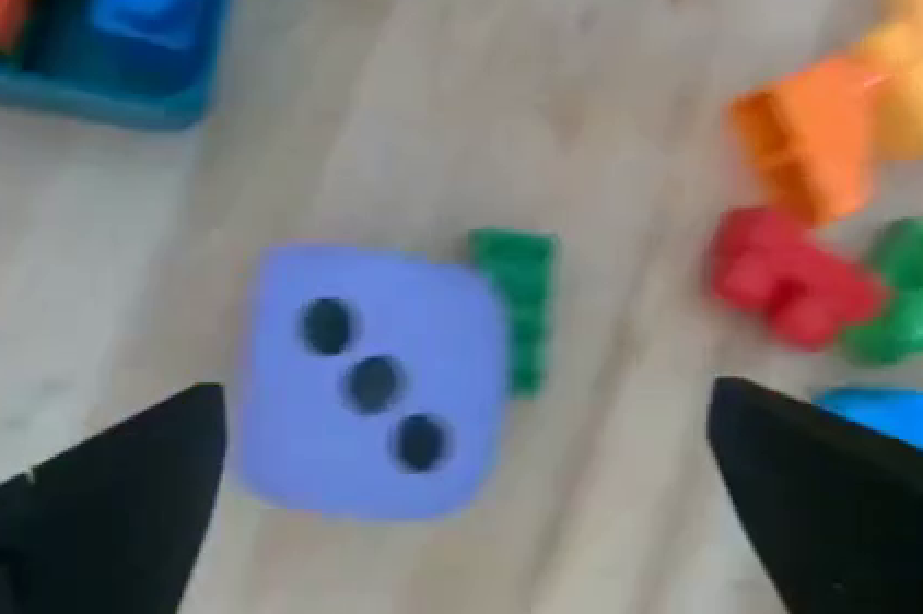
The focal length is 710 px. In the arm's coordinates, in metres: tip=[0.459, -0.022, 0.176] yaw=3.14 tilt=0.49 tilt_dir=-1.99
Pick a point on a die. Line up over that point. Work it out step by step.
Die: pixel (368, 383)
Going straight down, the gripper lands at: (364, 379)
Error right in the picture ≈ 0.002 m
Error up in the picture ≈ -0.001 m
Picture right, in the arm's axes = (cos(yaw), sin(yaw)) = (cos(3.14), sin(3.14)) = (-1.000, 0.002)
Picture up, in the arm's axes = (-sin(yaw), cos(yaw)) = (-0.002, -1.000)
Move = error right × picture right + error up × picture up = 0.002 × (-1.000, 0.002) + (-0.001) × (-0.002, -1.000) = (-0.002, 0.001) m
New position = tip + move = (0.459, -0.022) + (-0.002, 0.001) = (0.457, -0.021) m
Length of the move = √((-0.002)² + 0.001²) = 0.002 m
Lined up to begin with (within 0.02 m)? 0.002 < 0.02, so yes
